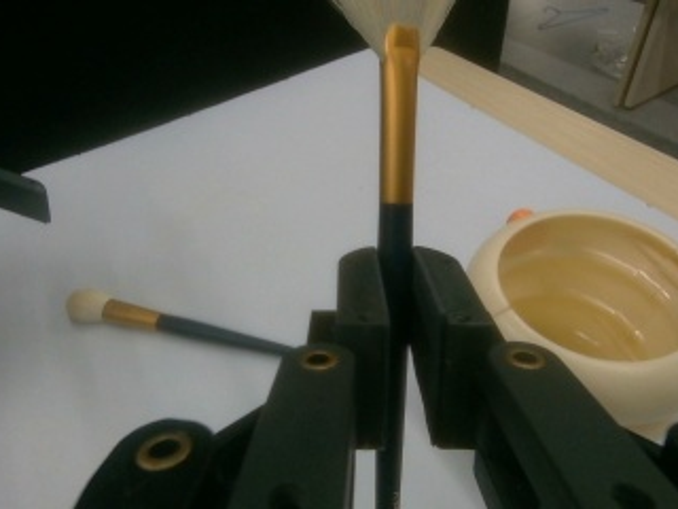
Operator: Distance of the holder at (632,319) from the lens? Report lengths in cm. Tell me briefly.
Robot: The z-distance from the camera to the holder at (632,319) is 22.8 cm.
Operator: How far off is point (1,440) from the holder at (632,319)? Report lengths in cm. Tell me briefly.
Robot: The estimated distance from point (1,440) to the holder at (632,319) is 36.3 cm.
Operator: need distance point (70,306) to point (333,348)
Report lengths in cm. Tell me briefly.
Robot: The estimated distance from point (333,348) to point (70,306) is 32.4 cm.
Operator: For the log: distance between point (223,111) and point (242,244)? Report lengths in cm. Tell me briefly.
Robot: In the real scene, point (223,111) and point (242,244) are separated by 22.6 cm, point to point.
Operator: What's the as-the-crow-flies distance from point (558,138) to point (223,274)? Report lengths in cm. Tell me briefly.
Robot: Point (558,138) and point (223,274) are 34.5 cm apart.
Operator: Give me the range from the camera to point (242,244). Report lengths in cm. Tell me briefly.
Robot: Along the camera's viewing axis, point (242,244) is 37.3 cm out.
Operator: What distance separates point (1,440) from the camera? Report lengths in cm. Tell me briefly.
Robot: In camera coordinates, point (1,440) has a depth of 27.9 cm.
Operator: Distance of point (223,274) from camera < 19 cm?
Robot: Nope
